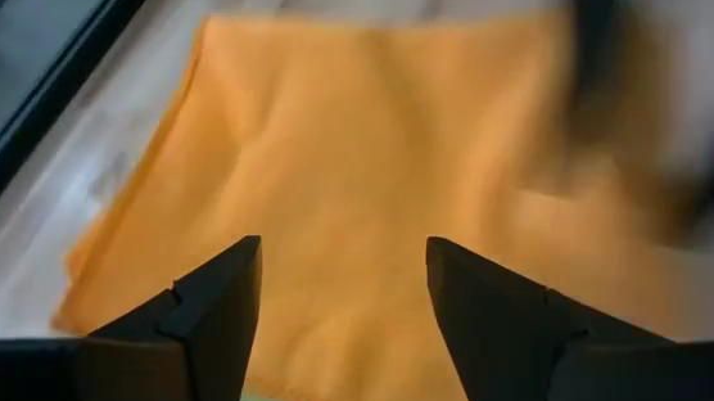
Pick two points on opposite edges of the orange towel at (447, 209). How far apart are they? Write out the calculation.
Physical size ≈ 26.9 cm
Edge pixels: (102, 215), (640, 207)
Size in the image = √((640 - 102)² + (215 - 207)²) = 538 px
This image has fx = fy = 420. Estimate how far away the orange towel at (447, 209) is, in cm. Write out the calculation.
Depth = focal length × physical size / size in the image = 420 × 26.9 / 538 = 21.0 cm
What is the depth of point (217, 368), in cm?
7.2
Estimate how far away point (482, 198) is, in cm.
18.5
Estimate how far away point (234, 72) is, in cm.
26.0
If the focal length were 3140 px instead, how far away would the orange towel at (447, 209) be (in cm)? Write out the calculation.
Depth = focal length × physical size / size in the image = 3140 × 26.9 / 538 = 157.0 cm
